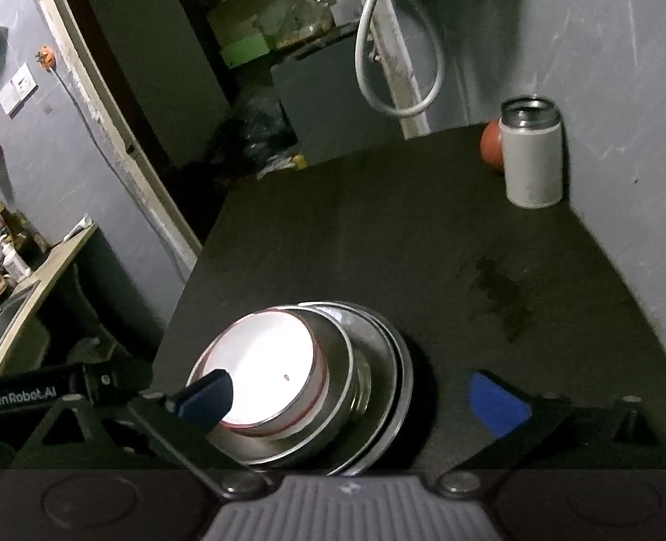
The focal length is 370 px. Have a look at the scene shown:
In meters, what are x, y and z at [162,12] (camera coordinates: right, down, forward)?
(-0.906, -1.342, 1.456)

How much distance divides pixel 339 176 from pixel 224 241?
20.0 centimetres

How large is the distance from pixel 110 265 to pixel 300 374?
1153 millimetres

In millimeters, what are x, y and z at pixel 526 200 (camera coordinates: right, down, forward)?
(206, -76, 358)

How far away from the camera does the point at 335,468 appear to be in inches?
7.90

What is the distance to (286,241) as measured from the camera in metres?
0.478

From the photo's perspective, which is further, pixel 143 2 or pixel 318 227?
pixel 143 2

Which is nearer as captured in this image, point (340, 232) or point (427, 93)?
point (340, 232)

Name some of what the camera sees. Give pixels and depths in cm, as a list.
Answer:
- steel bowl (342, 387): 21.1 cm
- plates (398, 387): 23.2 cm

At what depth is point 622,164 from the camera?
0.219 metres

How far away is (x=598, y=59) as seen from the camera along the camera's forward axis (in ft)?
0.647

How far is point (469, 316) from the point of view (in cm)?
29.0

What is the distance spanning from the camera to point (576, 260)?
286 mm

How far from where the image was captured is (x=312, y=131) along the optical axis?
119.4 cm

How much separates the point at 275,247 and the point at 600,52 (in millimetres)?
415

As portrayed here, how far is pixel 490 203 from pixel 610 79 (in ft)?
0.690

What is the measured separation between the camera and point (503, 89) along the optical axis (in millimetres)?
453

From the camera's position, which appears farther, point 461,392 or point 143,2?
point 143,2
